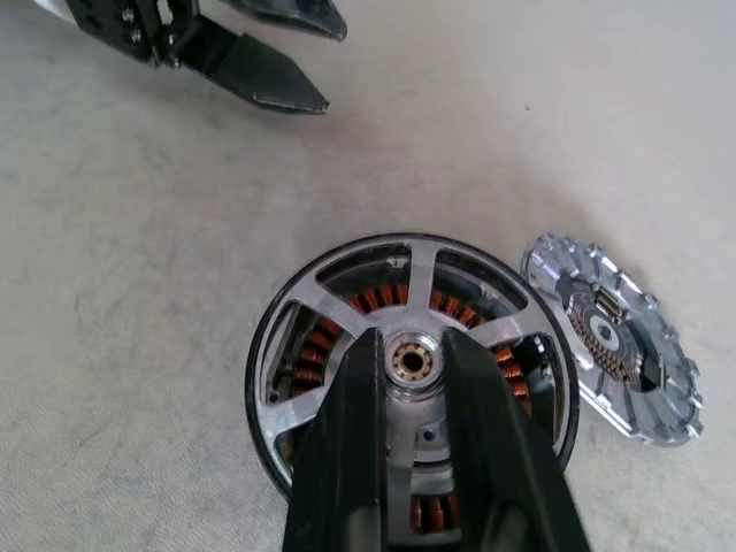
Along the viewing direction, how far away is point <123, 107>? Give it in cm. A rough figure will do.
About 19 centimetres.
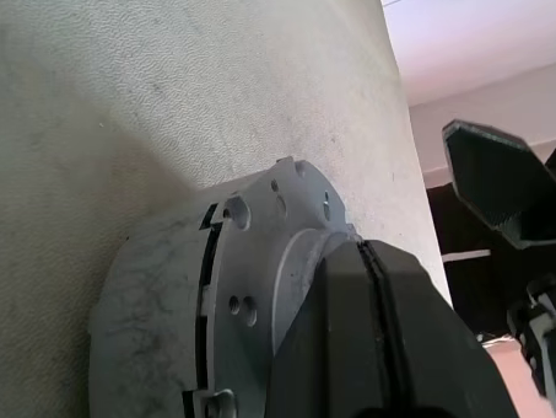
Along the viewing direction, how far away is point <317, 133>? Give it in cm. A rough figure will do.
About 24 centimetres.
